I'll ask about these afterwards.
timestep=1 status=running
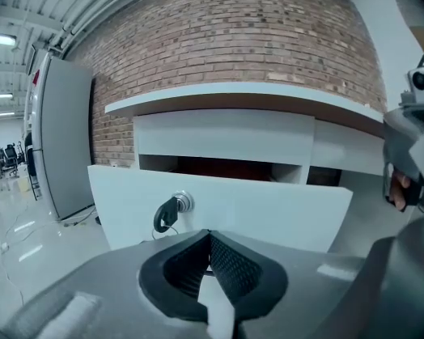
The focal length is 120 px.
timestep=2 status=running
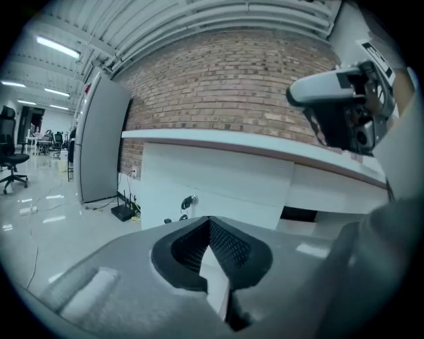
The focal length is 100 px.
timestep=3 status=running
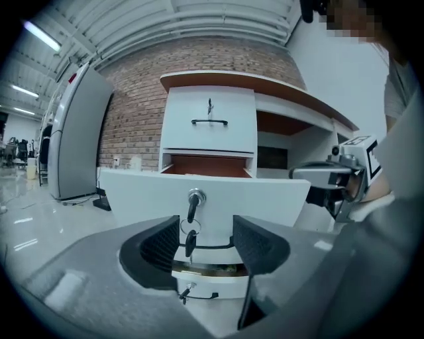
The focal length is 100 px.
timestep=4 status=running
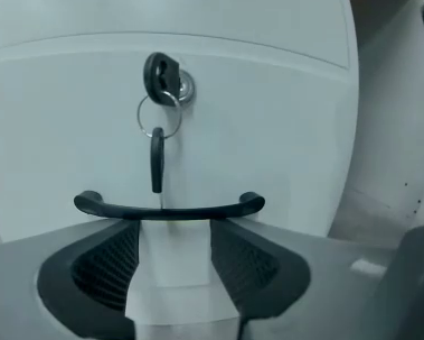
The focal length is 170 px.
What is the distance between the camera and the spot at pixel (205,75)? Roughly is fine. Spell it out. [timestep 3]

twenty-seven centimetres

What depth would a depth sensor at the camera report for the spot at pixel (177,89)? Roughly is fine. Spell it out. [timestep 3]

thirty-two centimetres

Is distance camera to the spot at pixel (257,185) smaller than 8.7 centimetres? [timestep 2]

no

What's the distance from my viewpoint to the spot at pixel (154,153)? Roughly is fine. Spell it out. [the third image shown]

eighty-eight centimetres

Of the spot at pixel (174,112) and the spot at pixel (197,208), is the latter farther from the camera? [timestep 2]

no

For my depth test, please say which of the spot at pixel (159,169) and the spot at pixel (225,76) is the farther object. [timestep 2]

the spot at pixel (225,76)

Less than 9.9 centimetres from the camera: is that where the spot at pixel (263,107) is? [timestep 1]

no

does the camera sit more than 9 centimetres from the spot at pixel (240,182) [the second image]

yes

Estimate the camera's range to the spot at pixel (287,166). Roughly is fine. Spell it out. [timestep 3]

seventy-five centimetres

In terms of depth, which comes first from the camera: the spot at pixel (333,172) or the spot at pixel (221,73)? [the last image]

the spot at pixel (221,73)

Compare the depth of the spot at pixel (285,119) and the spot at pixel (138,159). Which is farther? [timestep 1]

the spot at pixel (138,159)

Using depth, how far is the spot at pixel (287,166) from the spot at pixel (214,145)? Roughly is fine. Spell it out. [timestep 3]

eighty centimetres

